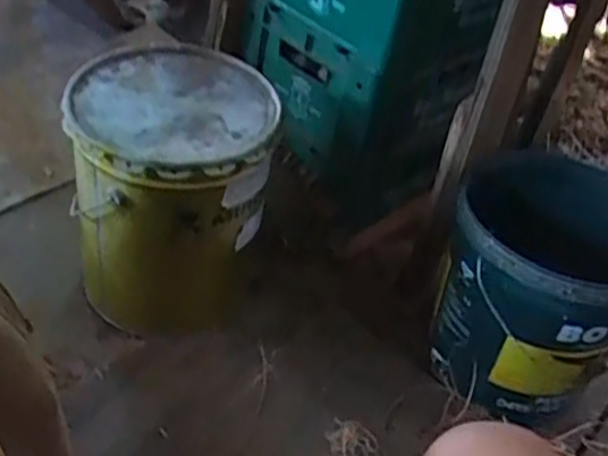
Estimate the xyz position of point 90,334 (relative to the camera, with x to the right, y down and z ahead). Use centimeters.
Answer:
(-32.4, 16.1, 114.1)

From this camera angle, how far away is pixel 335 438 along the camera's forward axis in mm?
1048

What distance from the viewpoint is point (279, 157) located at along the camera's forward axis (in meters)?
1.299

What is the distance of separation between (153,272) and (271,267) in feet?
1.070

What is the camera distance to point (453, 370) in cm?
113.6

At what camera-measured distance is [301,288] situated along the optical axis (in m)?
1.355

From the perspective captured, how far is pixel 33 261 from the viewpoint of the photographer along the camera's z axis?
4.334 feet

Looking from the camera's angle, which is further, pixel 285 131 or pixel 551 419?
pixel 285 131

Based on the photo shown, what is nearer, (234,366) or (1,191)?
(234,366)

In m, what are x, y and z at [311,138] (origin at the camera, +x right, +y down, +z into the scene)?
(0.013, -0.152, 1.290)

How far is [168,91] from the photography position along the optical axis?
1.040 meters

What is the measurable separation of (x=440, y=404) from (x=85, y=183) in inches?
24.61

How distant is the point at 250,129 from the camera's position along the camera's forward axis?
1.005 metres

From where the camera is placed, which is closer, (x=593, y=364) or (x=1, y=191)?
(x=593, y=364)

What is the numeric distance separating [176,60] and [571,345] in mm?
677

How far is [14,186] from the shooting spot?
137.4 cm

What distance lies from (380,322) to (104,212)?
50.1 cm

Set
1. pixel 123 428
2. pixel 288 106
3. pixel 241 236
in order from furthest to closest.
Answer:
pixel 288 106
pixel 241 236
pixel 123 428

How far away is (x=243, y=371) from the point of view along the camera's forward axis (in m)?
1.149

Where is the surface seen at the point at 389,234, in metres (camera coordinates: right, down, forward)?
(0.146, 0.011, 1.284)

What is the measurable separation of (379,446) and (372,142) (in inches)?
19.17

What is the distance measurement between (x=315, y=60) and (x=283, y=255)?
0.370 meters

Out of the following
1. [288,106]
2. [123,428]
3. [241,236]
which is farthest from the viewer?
[288,106]
